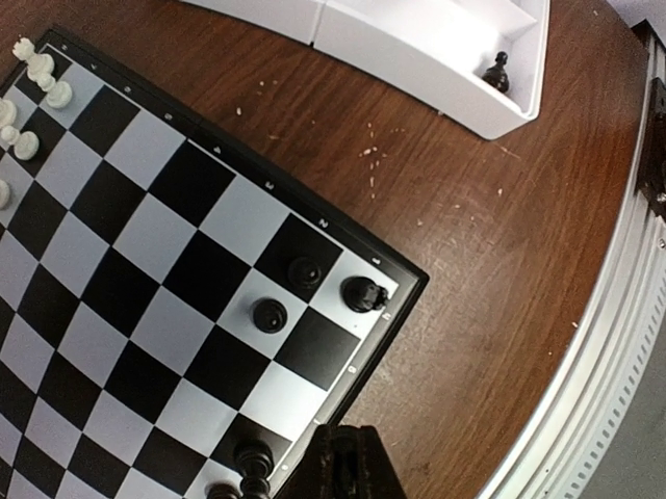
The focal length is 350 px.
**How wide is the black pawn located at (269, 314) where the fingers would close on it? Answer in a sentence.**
From the image, the width of the black pawn located at (269, 314) is estimated at 1.5 centimetres.

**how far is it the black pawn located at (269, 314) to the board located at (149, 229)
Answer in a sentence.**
The real-world distance between the black pawn located at (269, 314) and the board located at (149, 229) is approximately 7.0 centimetres.

